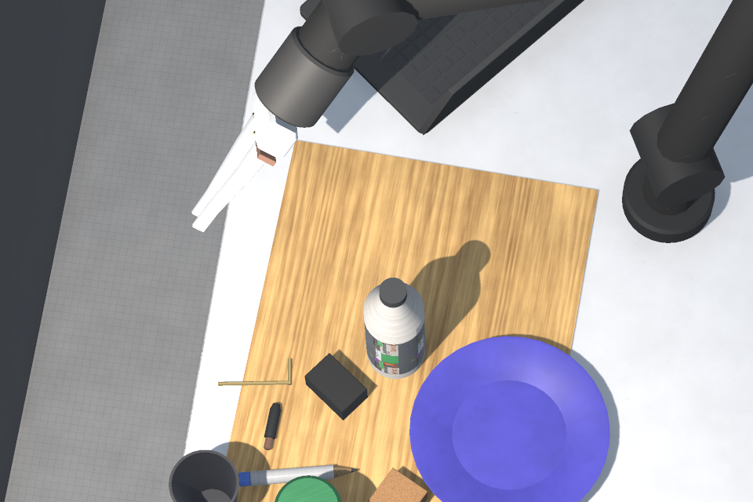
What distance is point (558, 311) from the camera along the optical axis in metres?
3.055

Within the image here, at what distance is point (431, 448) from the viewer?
298.7 centimetres

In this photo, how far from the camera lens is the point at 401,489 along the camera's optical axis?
295.3cm

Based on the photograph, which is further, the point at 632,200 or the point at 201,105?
the point at 201,105

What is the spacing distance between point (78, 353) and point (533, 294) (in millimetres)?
979

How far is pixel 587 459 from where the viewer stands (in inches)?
117.18

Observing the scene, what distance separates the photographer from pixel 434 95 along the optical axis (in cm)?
314.6

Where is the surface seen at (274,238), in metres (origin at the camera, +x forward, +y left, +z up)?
(3.096, 0.118, 0.015)

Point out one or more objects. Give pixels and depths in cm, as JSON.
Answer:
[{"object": "box", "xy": [336, 386], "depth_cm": 299.5}, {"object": "plate", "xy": [509, 424], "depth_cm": 300.3}]

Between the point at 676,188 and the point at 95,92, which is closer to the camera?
the point at 676,188

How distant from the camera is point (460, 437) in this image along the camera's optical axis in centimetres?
299.9

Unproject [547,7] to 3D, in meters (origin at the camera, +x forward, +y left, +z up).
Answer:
(2.970, -0.190, 0.272)

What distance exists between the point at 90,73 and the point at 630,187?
1173 mm

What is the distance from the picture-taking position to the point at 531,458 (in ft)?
9.804

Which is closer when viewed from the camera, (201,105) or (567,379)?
(567,379)

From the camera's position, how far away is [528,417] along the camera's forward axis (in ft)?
9.861

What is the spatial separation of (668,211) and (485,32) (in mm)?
322

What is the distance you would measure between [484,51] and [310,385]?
1.526 ft
